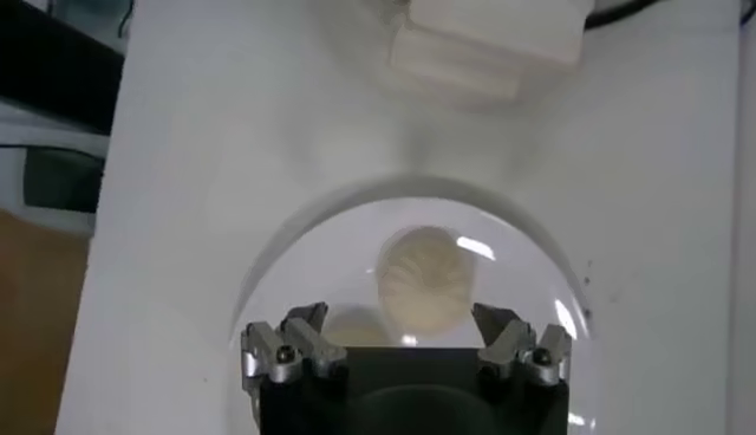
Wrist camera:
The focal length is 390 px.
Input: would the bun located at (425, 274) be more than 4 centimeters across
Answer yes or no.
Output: Yes.
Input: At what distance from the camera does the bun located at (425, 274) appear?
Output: Roughly 33.7 centimeters.
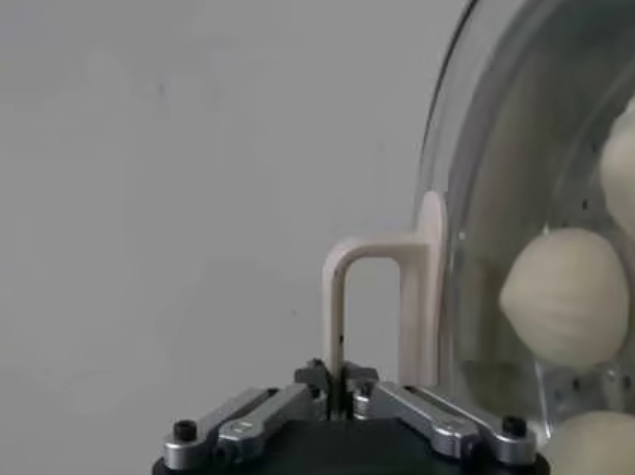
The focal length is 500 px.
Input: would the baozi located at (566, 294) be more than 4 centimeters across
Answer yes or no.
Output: Yes.
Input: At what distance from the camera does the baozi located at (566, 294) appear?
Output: Roughly 25.6 centimeters.
